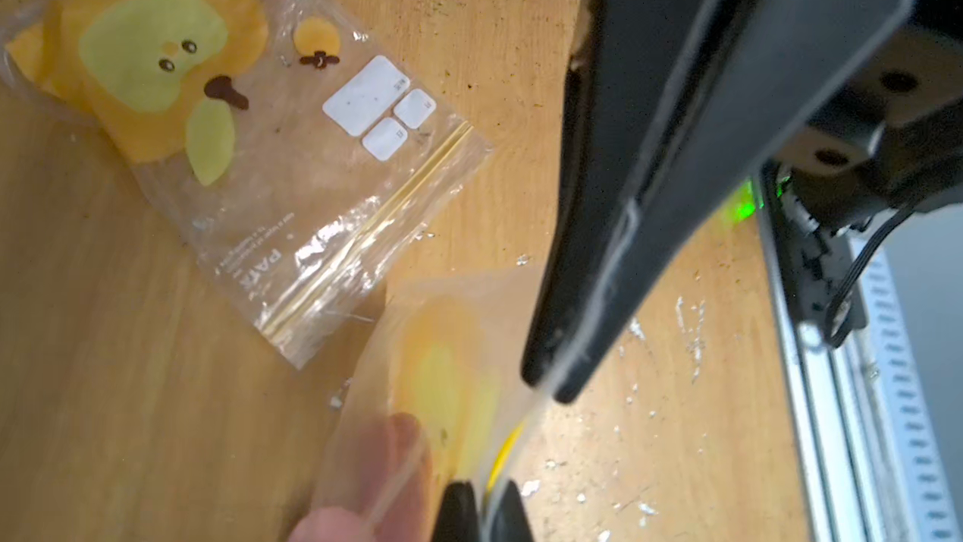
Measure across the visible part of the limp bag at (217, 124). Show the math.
Actual span: about 16.2 cm
Opposite edges: (147, 196), (336, 4)
Span in pixels = sqrt((336 - 147)^2 + (196 - 4)^2) = 269 px
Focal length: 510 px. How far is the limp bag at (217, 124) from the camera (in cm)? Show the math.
Distance from the camera = focal length * actual span / span in pixels = 510 * 16.2 / 269 = 30.7 cm
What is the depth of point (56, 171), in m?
0.252
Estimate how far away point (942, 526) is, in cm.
35.9
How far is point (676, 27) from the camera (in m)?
0.078
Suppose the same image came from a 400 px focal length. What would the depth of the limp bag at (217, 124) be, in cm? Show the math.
Distance from the camera = focal length * actual span / span in pixels = 400 * 16.2 / 269 = 24.1 cm
